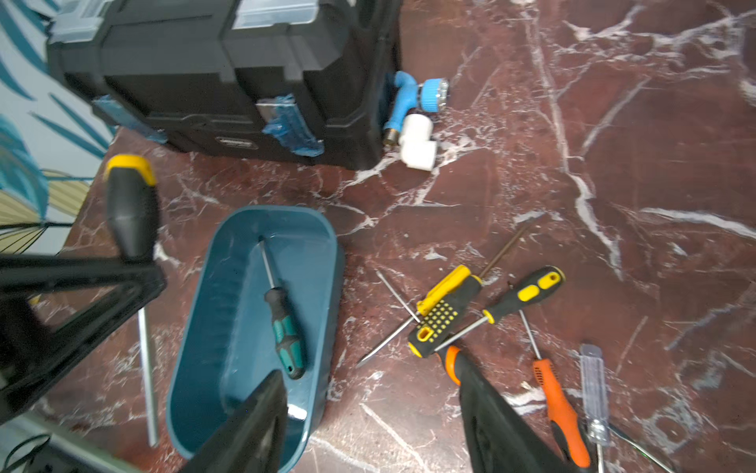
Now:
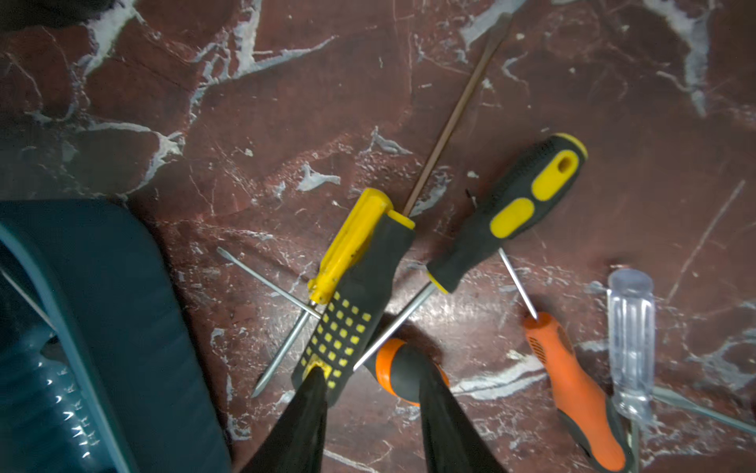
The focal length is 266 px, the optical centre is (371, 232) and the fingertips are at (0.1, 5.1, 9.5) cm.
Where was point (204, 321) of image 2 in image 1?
[345, 310]
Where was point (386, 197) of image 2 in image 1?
[469, 270]
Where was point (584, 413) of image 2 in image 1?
[565, 421]
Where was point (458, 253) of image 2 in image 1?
[501, 303]
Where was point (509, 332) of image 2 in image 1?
[524, 369]
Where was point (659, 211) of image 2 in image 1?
[606, 320]
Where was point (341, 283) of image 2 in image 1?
[444, 297]
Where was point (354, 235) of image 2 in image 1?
[451, 282]
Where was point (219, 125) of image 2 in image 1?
[396, 221]
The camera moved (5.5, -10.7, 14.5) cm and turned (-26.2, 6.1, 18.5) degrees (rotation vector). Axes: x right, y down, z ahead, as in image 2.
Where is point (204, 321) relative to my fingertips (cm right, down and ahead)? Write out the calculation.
Same point in image 1: (345, 310)
Lens distortion: small
Without the rotation = (345, 310) rotated by (26.2, -6.1, -18.5) degrees = (324, 197)
Disparity in y = 197 - 321 = -124 px
Pixels from centre = 197 - 232 = -35 px
Depth = (focal length * move down - pixels from centre * move ahead) / disparity = (266 * (-10.7) - (-35) * 14.5) / (-124) = (-2846.2 - (-507.5)) / (-124) = -2338.7 / (-124) = 18.9 cm
Right of the camera ~ -11.9 cm
Down from the camera ~ 5.9 cm
From the fingertips = (right, down, depth) - fingertips = (-11.9, 5.9, 18.9) - (0.1, 5.1, 9.5) = (-12.0, 0.8, 9.4) cm
Between the fingers? no
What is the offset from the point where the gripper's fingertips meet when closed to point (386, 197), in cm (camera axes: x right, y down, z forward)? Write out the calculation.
Same point in image 1: (469, 270)
Lens distortion: small, but non-square pixels can throw off triangulation
Depth ~ 13.2 cm
Right of the camera = (x - centre x) * depth / focal length = (386 - 371) * 13.2 / 266 = 0.7 cm
Down from the camera = (y - centre y) * depth / focal length = (197 - 232) * 13.2 / 266 = -1.7 cm
From the fingertips = (right, down, depth) - fingertips = (0.7, -1.7, 13.2) - (0.1, 5.1, 9.5) = (0.6, -6.8, 3.7) cm
Between the fingers? no
